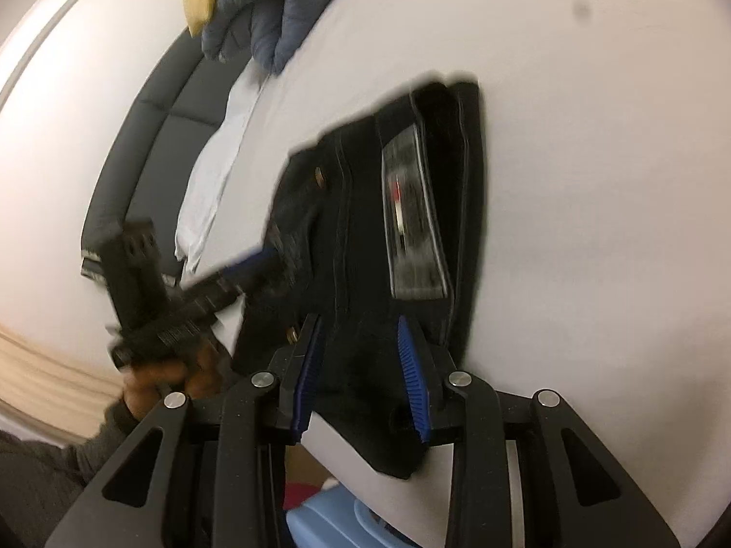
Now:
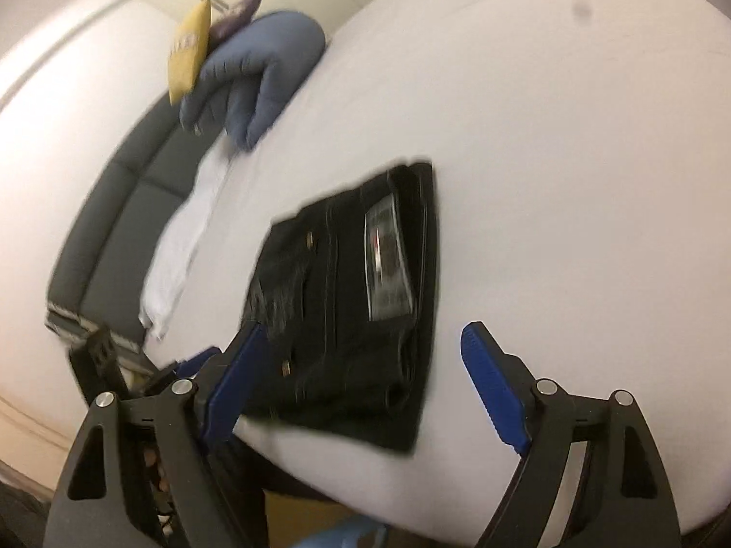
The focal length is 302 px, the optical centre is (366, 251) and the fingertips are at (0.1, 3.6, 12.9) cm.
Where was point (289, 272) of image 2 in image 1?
[301, 215]
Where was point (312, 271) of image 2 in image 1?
[322, 216]
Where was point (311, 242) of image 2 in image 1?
[320, 180]
